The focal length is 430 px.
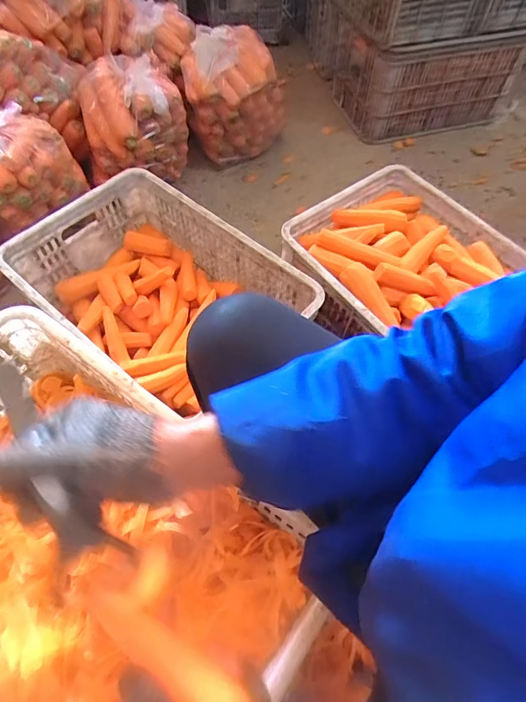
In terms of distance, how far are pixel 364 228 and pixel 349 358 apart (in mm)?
560

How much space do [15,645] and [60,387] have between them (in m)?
0.388

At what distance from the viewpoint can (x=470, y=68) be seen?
4.458 ft

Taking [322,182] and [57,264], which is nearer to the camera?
[57,264]

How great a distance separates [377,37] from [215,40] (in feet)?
1.838

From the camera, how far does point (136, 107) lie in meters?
1.057

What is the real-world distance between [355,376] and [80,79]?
1232mm

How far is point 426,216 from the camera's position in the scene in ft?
3.005

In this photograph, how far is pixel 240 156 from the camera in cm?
143.8

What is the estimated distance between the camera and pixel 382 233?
0.846 m

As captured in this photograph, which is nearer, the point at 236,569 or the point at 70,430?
the point at 70,430

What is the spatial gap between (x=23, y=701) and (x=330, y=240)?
2.597 feet

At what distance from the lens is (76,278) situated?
3.160ft

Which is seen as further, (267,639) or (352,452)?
(267,639)

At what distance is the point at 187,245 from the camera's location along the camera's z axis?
3.286 feet

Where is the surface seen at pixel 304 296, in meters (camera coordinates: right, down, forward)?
(0.076, -0.101, 0.791)

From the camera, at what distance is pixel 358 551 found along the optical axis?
14.21 inches

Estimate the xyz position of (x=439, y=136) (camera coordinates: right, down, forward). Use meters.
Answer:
(0.615, -0.746, 1.487)

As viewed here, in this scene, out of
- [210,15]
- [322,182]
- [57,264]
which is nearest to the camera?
[57,264]

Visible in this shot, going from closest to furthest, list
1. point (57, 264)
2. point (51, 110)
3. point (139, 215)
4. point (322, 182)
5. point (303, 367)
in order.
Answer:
1. point (303, 367)
2. point (57, 264)
3. point (139, 215)
4. point (51, 110)
5. point (322, 182)

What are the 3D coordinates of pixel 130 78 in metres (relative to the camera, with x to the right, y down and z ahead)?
(-0.341, -0.698, 1.094)

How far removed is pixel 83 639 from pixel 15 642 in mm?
78

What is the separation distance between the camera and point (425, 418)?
317 mm
